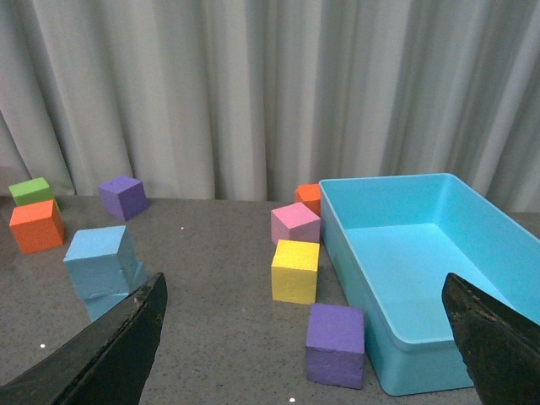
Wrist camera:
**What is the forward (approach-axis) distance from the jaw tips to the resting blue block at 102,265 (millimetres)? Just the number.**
212

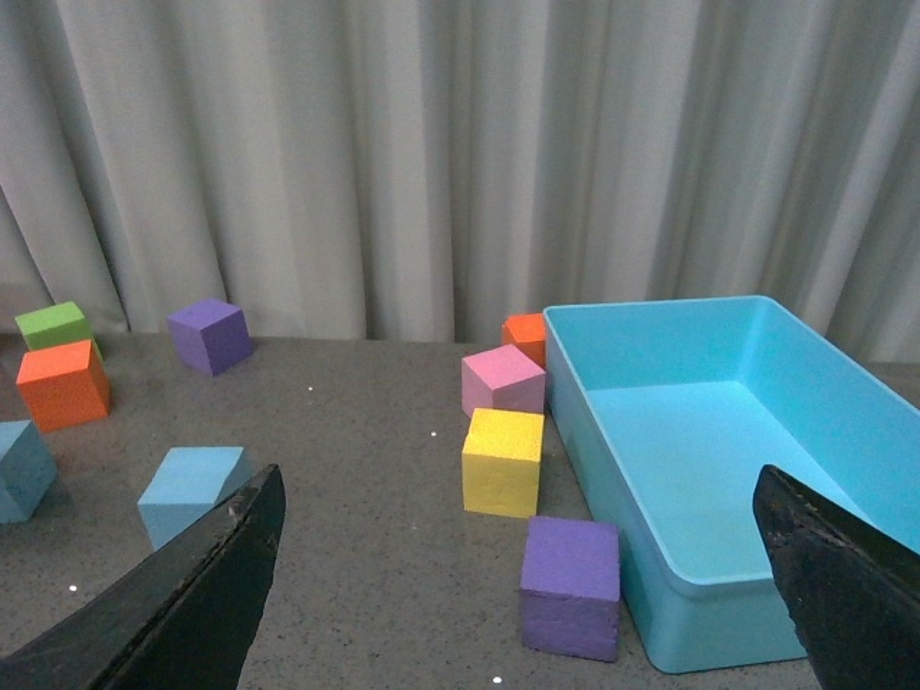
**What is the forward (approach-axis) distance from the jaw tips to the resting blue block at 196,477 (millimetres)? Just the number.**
234

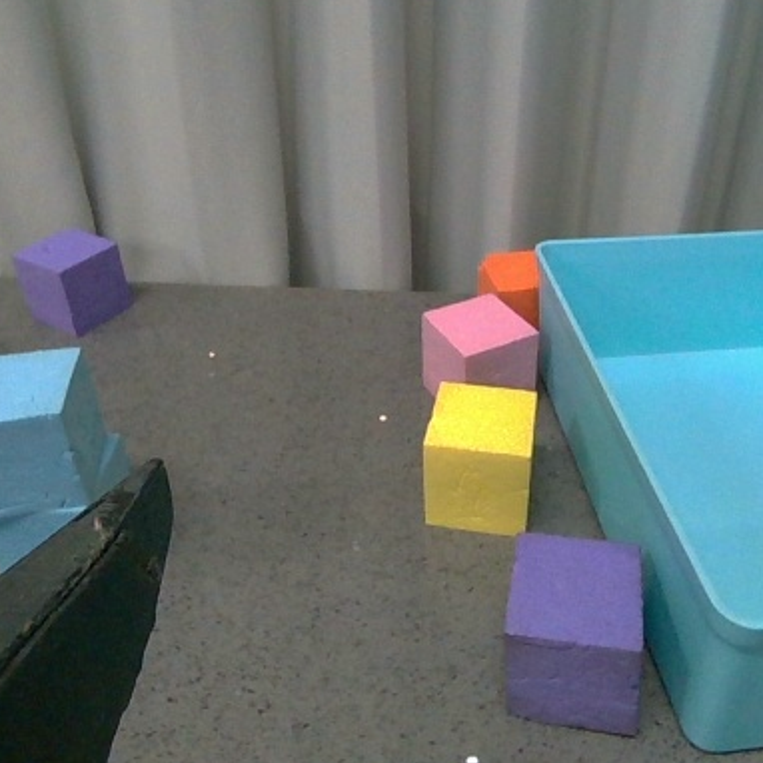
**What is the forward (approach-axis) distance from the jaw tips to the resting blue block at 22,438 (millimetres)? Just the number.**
213

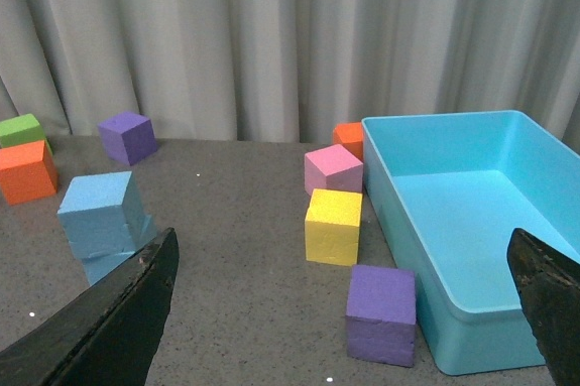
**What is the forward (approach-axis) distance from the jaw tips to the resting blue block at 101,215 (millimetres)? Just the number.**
213

